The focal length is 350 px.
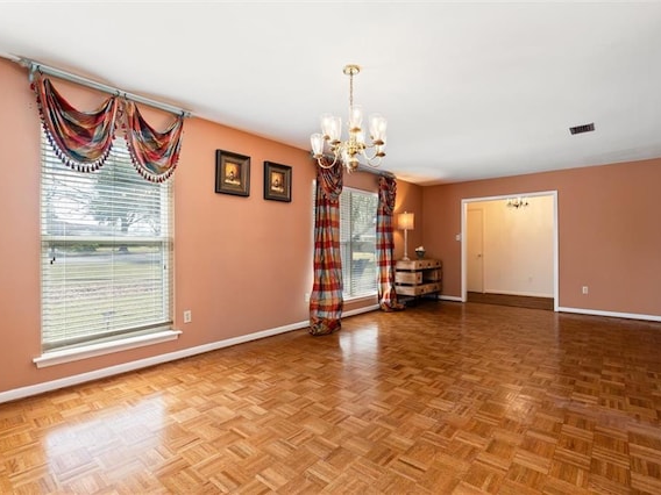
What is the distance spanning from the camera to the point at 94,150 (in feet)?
8.95

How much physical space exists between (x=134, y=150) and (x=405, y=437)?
2.96m

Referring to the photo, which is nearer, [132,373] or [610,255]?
[132,373]

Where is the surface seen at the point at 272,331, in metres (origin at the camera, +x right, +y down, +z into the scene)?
(-0.69, 1.01, 4.24)

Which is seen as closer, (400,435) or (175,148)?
(400,435)

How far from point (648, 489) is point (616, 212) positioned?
493 cm

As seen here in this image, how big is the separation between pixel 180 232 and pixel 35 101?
142 centimetres

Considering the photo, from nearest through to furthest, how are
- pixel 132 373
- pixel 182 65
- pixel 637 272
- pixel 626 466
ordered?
pixel 626 466, pixel 182 65, pixel 132 373, pixel 637 272

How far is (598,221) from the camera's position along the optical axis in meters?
5.40

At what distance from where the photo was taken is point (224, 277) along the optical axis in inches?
148

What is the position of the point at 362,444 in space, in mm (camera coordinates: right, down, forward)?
(176, 1081, 1938)

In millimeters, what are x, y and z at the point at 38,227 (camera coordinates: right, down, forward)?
(-2124, -149, 2586)

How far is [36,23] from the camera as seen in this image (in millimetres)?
2061

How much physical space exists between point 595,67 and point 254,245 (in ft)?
11.2

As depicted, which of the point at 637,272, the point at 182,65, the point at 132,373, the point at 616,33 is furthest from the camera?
the point at 637,272

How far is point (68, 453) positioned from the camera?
6.07 ft

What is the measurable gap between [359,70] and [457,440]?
2.47 meters

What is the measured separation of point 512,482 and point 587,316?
4.83 meters

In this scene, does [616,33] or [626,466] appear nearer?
[626,466]

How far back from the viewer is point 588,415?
2.26 meters

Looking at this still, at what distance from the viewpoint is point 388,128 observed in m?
3.77

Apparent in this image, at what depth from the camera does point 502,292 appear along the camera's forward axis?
7.94m

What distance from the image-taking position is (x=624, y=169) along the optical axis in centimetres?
521
